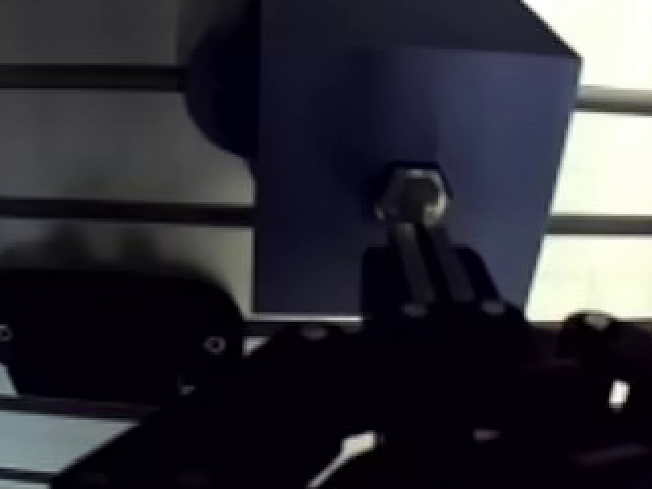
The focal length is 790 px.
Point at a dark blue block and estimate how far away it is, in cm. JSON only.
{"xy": [418, 74], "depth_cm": 17.1}
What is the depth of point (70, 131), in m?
0.25
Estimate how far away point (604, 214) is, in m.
0.28
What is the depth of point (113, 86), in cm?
25.1
